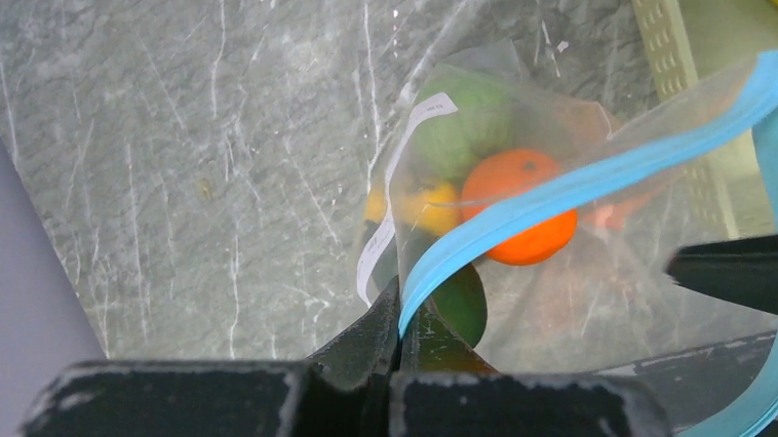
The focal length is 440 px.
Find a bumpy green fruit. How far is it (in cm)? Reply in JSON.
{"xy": [457, 138], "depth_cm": 34.3}
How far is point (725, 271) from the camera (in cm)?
10.9
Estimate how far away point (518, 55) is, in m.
0.328
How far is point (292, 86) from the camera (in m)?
0.363
